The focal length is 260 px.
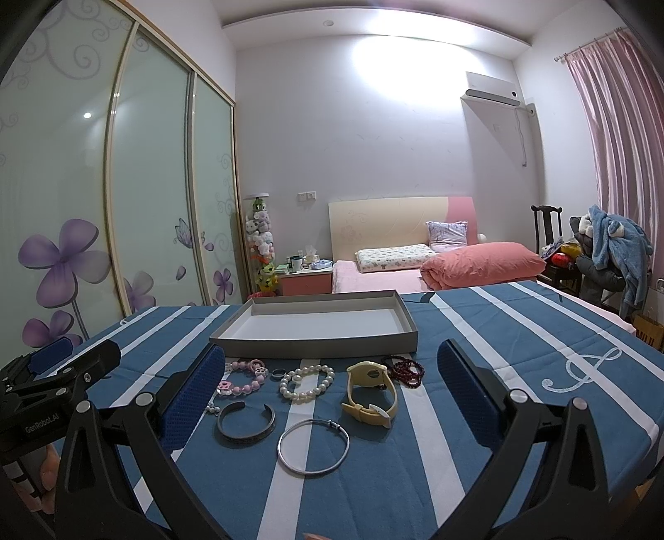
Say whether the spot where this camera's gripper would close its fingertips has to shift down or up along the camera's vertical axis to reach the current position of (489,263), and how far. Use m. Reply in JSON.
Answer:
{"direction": "up", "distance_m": 0.071}

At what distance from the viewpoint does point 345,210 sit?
7.728ft

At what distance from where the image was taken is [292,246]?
2486mm

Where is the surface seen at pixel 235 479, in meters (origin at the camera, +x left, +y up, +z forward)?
(0.086, -0.187, 0.159)

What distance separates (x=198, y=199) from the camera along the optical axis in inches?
64.85

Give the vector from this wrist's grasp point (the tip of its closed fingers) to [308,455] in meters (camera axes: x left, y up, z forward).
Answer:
(0.023, -0.137, 0.064)

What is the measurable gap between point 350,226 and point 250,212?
0.946 metres

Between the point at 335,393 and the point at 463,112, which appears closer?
the point at 335,393

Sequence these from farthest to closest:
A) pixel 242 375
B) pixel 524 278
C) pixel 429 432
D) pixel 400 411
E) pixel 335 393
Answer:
pixel 524 278 → pixel 242 375 → pixel 335 393 → pixel 400 411 → pixel 429 432

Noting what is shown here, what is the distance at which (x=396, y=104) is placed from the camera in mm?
2177

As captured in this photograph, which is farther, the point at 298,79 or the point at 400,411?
the point at 298,79

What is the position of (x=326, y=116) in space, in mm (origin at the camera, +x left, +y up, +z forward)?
(53, 1528, 2229)

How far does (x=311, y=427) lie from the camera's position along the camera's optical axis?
23.0 centimetres

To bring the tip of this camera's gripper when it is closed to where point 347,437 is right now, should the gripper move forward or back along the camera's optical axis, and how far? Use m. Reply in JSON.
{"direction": "forward", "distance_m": 0.082}

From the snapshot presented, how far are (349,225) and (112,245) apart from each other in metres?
1.949

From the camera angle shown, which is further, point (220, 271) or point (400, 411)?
point (220, 271)

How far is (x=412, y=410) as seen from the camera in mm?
237

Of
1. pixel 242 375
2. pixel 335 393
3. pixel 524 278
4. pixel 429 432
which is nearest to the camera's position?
pixel 429 432

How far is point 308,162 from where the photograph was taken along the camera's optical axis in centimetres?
232.9

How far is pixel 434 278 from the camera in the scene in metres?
1.554

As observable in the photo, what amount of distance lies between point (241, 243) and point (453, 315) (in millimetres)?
2301

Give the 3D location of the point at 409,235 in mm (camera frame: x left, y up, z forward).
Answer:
(-738, 322, 2349)

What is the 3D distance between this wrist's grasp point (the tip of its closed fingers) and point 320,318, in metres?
0.389

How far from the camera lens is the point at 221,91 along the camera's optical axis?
184.2 cm

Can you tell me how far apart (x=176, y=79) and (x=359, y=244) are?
6.979 ft

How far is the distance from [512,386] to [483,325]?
178 millimetres

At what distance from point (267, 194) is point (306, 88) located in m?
1.229
